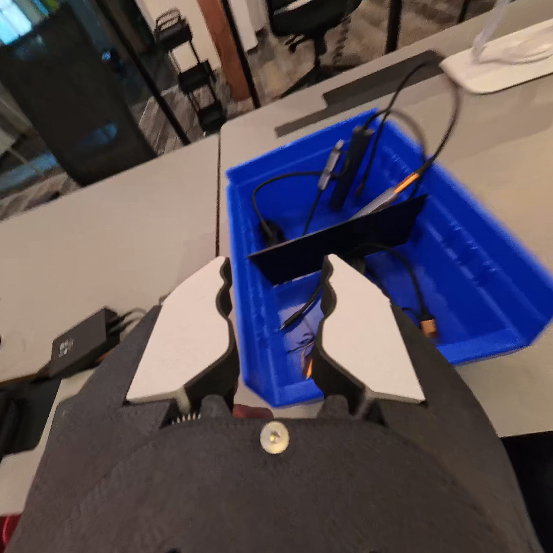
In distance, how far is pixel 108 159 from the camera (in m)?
0.883

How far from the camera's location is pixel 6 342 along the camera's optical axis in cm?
45.8

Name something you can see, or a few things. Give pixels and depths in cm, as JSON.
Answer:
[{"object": "orange plug", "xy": [428, 324], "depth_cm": 22.6}, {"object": "blue bin", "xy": [478, 269], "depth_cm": 19.8}, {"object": "black power adapter", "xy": [81, 341], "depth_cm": 36.5}, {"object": "thin plug", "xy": [294, 318], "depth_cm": 27.7}, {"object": "black divider", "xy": [338, 242], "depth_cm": 27.0}]

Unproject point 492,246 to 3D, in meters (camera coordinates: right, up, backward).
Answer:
(0.167, 0.024, -0.180)

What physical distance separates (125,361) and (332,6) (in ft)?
6.715

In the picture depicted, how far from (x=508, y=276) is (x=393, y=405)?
188 mm

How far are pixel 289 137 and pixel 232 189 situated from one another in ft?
0.955

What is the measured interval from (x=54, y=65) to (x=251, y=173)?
3.017 ft

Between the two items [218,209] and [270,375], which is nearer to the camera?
[270,375]

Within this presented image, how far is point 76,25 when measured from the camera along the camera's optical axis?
64.6cm

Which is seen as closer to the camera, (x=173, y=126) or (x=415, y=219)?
(x=415, y=219)

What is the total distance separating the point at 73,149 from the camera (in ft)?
2.906

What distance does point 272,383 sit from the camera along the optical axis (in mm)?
211

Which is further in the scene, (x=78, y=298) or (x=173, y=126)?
(x=173, y=126)

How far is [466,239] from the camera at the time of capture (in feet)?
0.657

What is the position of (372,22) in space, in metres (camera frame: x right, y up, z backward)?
(1.024, 2.717, -2.480)

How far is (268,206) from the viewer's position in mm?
372

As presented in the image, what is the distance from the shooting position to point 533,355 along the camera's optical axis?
0.207m
